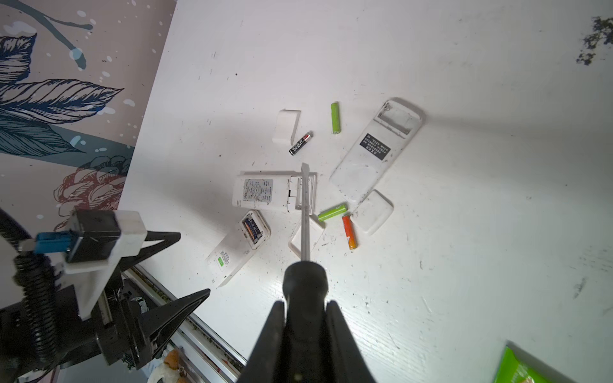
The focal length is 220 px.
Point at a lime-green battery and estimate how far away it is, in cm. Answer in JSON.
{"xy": [335, 105], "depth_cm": 32.4}
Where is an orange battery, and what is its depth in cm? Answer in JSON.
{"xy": [348, 224], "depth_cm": 28.9}
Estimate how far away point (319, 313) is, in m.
0.076
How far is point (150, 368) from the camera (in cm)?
43.3
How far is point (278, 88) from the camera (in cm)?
38.8
